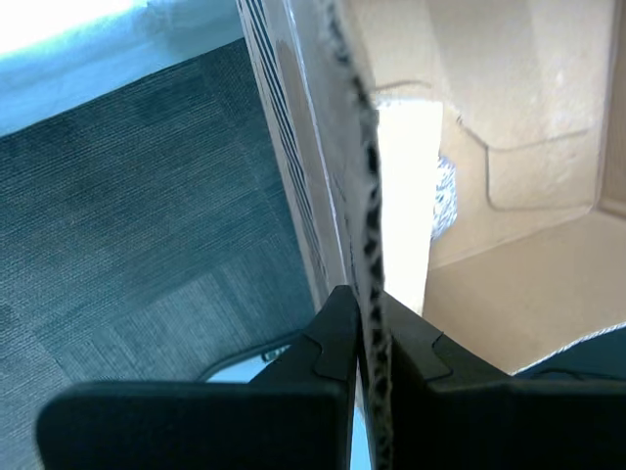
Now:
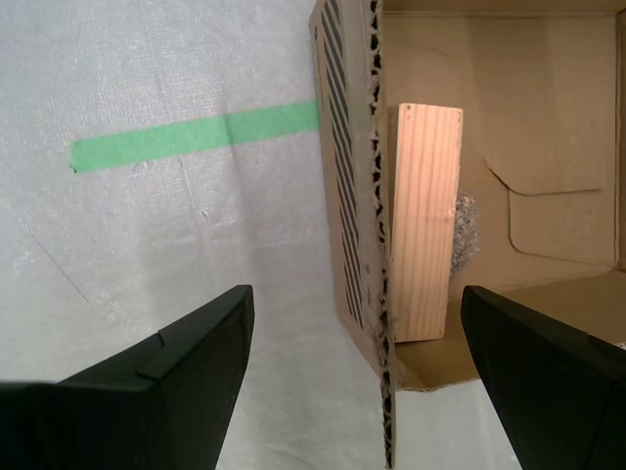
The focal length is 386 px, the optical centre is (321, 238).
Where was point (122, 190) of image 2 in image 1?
out of view
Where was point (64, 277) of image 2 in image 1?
out of view
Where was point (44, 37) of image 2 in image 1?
out of view
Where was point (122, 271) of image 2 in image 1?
out of view
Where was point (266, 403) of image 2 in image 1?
hidden
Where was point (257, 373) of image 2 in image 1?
hidden
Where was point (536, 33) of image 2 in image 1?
out of view
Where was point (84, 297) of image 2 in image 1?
out of view
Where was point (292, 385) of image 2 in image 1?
hidden
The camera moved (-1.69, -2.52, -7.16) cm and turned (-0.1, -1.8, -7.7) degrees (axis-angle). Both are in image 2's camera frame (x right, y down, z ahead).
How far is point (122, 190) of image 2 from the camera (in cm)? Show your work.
In image 1: out of view, so can't triangulate
Depth by eye ≈ 22.9 cm
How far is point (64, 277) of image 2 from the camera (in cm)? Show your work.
In image 1: out of view, so can't triangulate
Depth by eye ≈ 22.6 cm
